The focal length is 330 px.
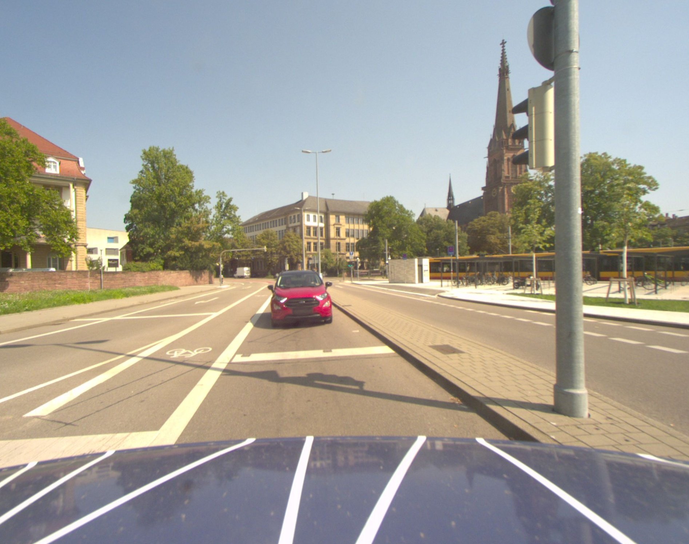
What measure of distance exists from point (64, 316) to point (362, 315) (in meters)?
13.3

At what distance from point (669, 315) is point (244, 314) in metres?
14.7

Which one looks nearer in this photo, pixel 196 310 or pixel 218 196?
pixel 196 310

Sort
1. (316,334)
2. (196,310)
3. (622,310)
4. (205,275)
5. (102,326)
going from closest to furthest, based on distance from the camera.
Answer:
(316,334)
(102,326)
(622,310)
(196,310)
(205,275)

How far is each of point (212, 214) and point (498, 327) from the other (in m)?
49.4

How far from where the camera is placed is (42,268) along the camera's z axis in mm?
34858

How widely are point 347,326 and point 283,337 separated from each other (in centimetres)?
206

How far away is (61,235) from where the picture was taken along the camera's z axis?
39.5 meters

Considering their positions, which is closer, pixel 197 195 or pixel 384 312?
pixel 384 312

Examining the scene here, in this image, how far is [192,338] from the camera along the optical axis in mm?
8700

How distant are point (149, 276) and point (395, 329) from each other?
133 feet

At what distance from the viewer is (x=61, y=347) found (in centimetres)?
788

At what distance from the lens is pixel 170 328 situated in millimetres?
10420

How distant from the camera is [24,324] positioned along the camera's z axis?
11386 millimetres

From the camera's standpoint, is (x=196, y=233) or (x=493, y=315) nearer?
(x=493, y=315)

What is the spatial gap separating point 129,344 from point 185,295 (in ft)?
68.1

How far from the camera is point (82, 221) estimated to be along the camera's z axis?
42.9m

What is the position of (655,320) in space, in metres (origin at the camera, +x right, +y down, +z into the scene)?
(8.81, 1.39, 10.48)

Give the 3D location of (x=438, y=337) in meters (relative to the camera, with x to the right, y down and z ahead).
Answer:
(1.96, 1.40, 7.35)

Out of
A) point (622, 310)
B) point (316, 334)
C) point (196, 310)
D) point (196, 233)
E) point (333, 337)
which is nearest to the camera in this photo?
point (333, 337)

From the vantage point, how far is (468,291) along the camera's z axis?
78.7ft

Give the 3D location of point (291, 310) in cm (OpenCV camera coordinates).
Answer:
(-143, 102, 869)

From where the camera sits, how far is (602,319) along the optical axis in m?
10.6
